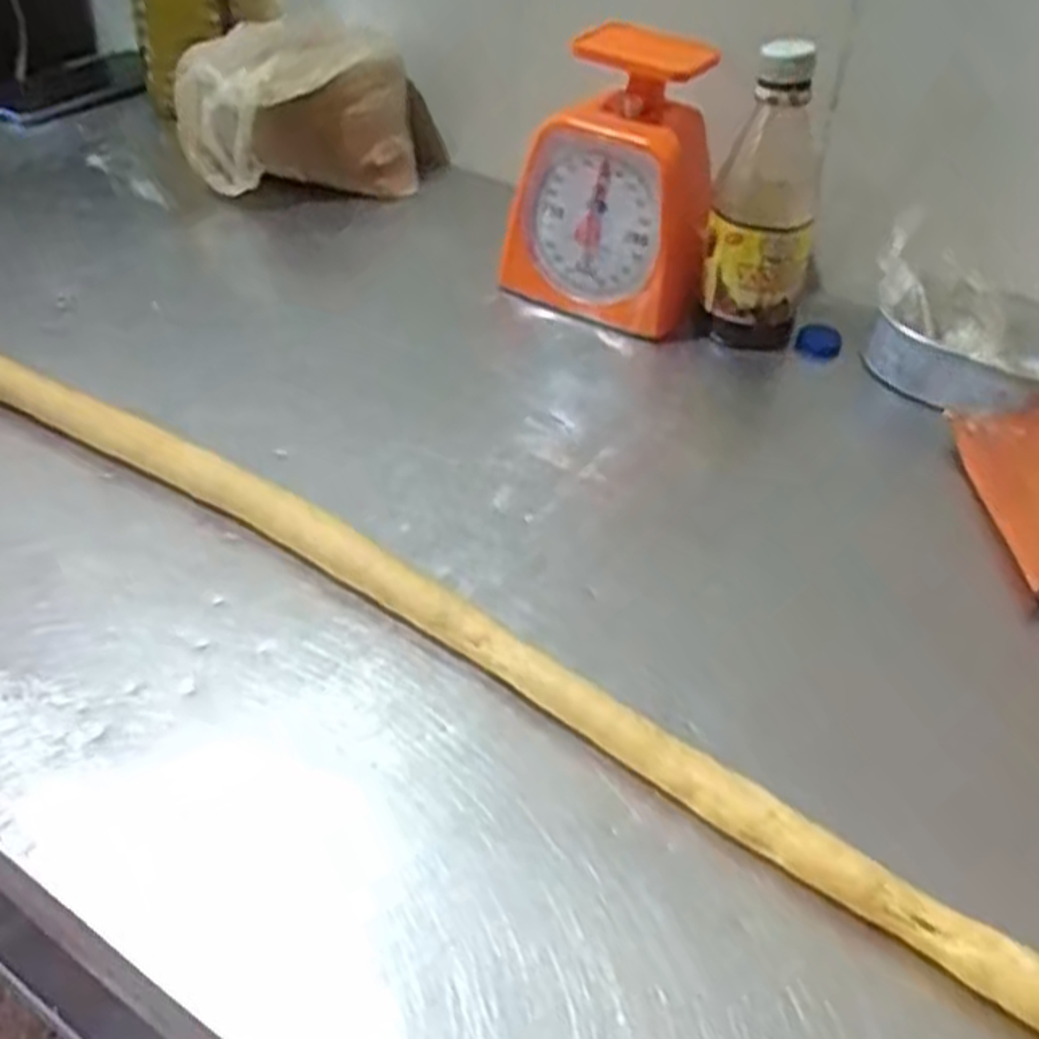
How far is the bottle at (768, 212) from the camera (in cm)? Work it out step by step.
Edges: (784, 38), (746, 348)
Real size ≈ 18.6 cm
Size in pixels = sqrt((784 - 746)^2 + (348 - 38)^2) = 312 px
Focal length ≈ 1110 px
Distance from the camera = focal length * real size / size in pixels = 1110 * 18.6 / 312 = 66.2 cm
